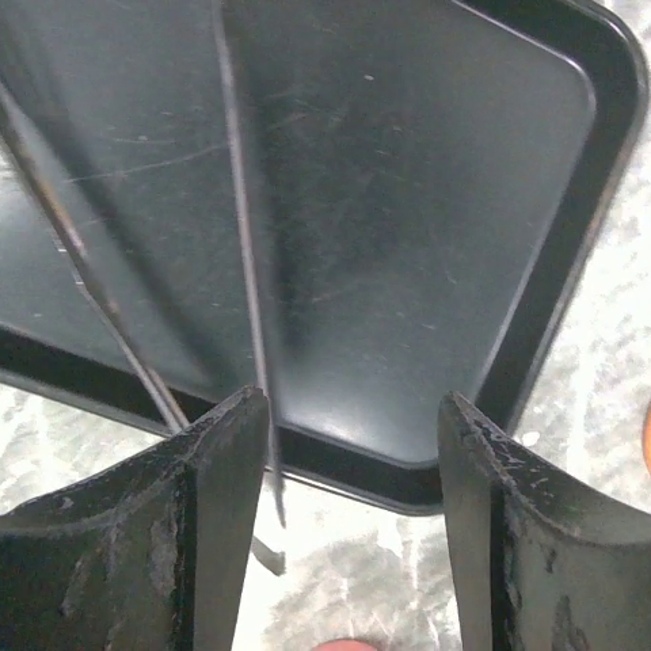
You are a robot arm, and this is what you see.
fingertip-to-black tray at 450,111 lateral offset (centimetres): right by 4
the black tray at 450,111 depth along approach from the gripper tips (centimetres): 17
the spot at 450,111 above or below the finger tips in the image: above
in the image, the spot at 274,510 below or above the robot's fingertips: below
